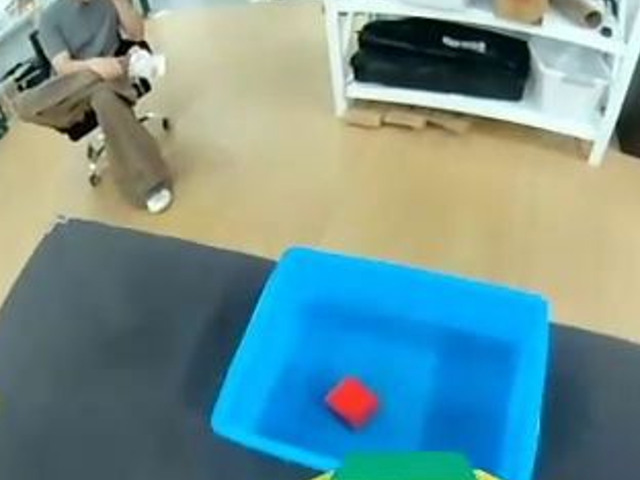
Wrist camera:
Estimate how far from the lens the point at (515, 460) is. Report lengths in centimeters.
Approximately 24.8 cm.
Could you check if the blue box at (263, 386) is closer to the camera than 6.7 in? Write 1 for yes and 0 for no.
0
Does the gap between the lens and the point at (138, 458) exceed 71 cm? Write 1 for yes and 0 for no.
0
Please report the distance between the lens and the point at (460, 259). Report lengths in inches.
Somewhere near 52.0 in.
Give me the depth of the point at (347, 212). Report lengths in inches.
Somewhere near 60.2 in.
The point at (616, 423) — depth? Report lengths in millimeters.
The camera is 289 mm from the point at (616, 423).
